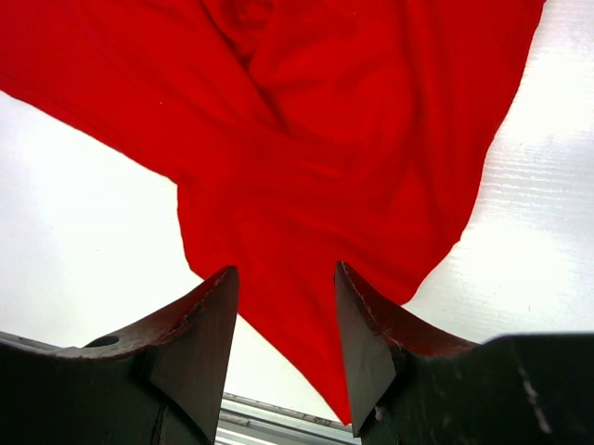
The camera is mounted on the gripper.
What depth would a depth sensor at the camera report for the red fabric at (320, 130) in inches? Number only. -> 9.2
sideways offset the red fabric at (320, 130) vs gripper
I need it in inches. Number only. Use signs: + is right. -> 0.8
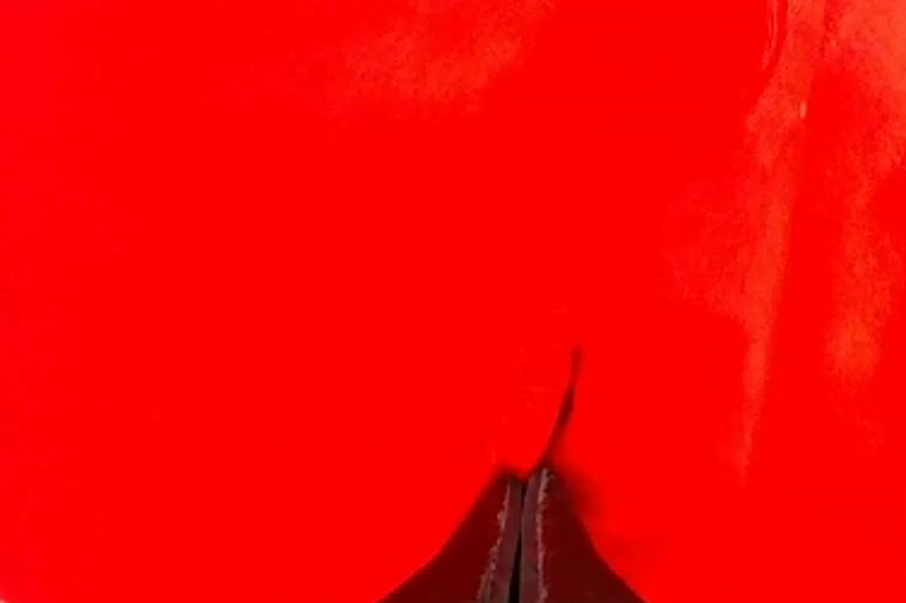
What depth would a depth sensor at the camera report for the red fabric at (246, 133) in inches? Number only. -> 5.9
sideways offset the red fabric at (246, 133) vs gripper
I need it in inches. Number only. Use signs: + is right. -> -1.8
